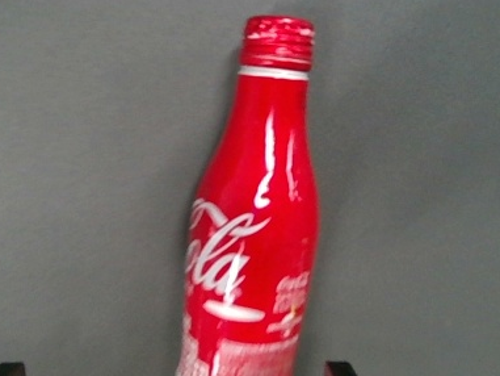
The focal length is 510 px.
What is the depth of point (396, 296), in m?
0.243
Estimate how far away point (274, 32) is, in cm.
17.1
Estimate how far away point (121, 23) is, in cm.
20.9
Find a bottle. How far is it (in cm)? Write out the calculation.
Location: (247, 278)
Edges: (188, 244), (315, 257)
Apparent size = sqrt((315 - 188)^2 + (257 - 244)^2) = 128 px
True size: about 4.7 cm
Distance from the camera = focal length * true size / apparent size = 510 * 4.7 / 128 = 18.7 cm
